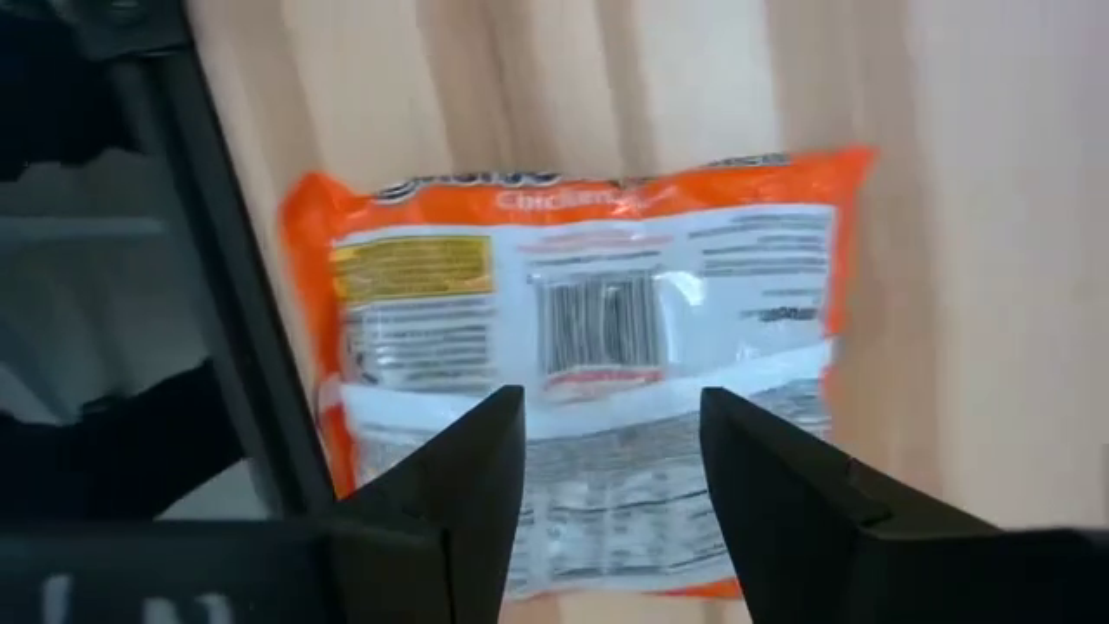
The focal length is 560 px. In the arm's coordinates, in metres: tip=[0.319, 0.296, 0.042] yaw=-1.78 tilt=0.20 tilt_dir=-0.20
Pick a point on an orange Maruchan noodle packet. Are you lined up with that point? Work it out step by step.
Orange Maruchan noodle packet: at (596, 330)
Spot straight below the gripper: (606, 374)
Offset right in the image: about -0.002 m
Offset up in the image: about 0.011 m
Image right, in the arm's axes = (cos(yaw), sin(yaw)) = (cos(-1.78), sin(-1.78)) = (-0.208, -0.978)
Image up, in the arm's axes = (-sin(yaw), cos(yaw)) = (0.978, -0.208)
Move = offset right * image right + offset up * image up = -0.002 * (-0.208, -0.978) + 0.011 * (0.978, -0.208) = (0.011, 0.000) m
New position = tip + move = (0.319, 0.296) + (0.011, 0.000) = (0.330, 0.296) m
Length of the move = sqrt(0.011^2 + 0.000^2) = 0.011 m
Lined up (within 0.02 m)? 0.011 < 0.02, so yes
